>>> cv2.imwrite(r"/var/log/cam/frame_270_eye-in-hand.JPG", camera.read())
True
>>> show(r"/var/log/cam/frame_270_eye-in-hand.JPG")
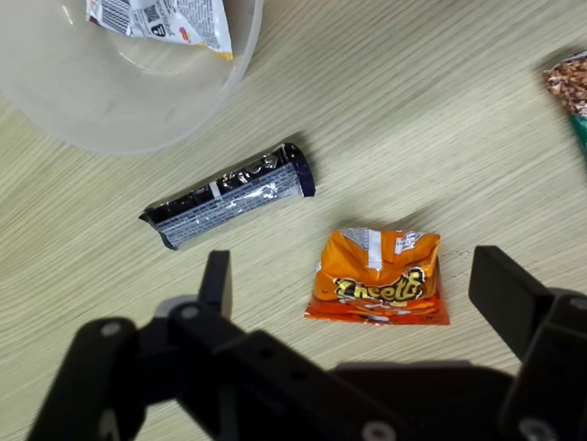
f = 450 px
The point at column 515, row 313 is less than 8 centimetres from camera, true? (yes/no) no
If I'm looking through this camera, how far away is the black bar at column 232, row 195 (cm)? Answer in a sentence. The camera is 36.0 centimetres from the black bar at column 232, row 195.
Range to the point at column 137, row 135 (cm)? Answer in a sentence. It's 30.1 centimetres away.
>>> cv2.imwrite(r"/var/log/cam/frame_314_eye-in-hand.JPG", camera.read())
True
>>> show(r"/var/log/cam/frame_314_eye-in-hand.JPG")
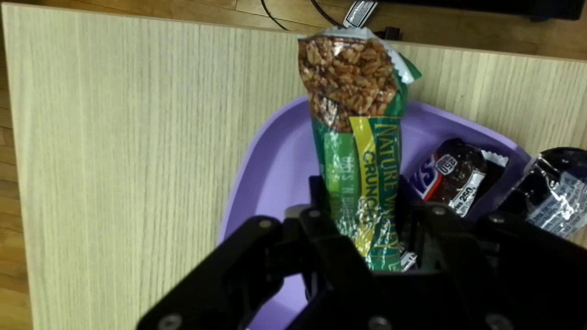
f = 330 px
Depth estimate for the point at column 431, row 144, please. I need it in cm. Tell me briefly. Close to 21.0 centimetres.
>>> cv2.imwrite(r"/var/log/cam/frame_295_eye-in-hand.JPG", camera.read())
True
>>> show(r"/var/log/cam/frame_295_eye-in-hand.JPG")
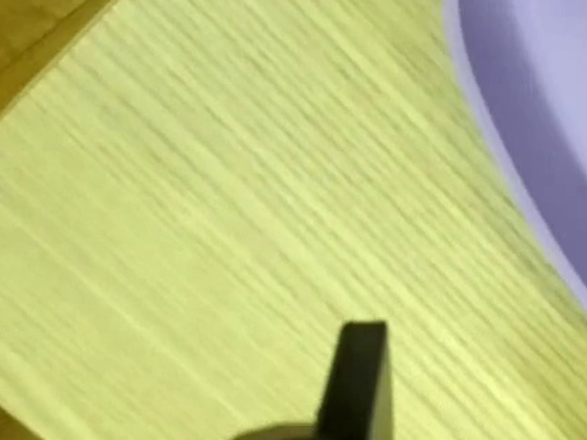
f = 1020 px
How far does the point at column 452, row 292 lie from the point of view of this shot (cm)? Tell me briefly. Somewhere near 28.9 centimetres.
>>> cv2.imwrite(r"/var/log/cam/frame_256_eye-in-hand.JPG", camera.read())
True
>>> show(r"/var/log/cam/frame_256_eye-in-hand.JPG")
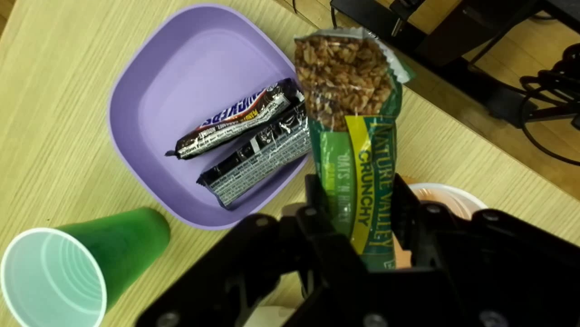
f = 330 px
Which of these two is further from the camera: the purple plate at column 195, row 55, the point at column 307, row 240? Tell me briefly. The purple plate at column 195, row 55, by depth.
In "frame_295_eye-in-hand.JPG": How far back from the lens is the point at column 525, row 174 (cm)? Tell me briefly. Estimated at 24.3 centimetres.
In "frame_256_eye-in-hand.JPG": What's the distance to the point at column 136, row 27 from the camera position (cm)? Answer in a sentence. The point at column 136, row 27 sits about 33.6 centimetres away.
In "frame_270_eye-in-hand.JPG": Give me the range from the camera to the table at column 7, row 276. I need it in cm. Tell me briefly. 46.0 centimetres from the camera.
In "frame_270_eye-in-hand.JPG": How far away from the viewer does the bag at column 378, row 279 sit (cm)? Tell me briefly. 34.2 centimetres from the camera.
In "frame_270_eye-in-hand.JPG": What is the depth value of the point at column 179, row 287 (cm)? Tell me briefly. 42.8 centimetres or so.
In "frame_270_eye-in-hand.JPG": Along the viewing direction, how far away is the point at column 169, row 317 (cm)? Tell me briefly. Looks like 11.2 centimetres.
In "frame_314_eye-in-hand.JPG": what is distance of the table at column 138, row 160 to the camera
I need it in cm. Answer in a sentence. I'd estimate 23.6 centimetres.
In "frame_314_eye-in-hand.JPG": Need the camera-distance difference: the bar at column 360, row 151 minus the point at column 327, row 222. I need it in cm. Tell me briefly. 2.8 centimetres, approximately.
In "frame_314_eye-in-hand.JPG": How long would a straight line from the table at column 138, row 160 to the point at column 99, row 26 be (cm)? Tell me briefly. approx 9.0 centimetres
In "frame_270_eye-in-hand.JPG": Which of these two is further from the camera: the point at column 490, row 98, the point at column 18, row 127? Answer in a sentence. It would be the point at column 18, row 127.
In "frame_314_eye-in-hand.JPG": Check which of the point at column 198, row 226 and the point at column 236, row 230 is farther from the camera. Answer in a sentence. It's the point at column 198, row 226.
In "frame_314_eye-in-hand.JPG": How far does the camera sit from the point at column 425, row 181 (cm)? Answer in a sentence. It's 19.8 centimetres away.
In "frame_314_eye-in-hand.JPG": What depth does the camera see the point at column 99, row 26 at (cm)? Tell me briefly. About 21.7 centimetres from the camera.
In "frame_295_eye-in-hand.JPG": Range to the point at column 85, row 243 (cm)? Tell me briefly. About 30.3 centimetres from the camera.
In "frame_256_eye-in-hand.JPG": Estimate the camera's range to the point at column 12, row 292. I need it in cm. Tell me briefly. Approximately 26.1 centimetres.
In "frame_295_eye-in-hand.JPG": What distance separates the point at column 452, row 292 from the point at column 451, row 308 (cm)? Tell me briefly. 0.6 centimetres
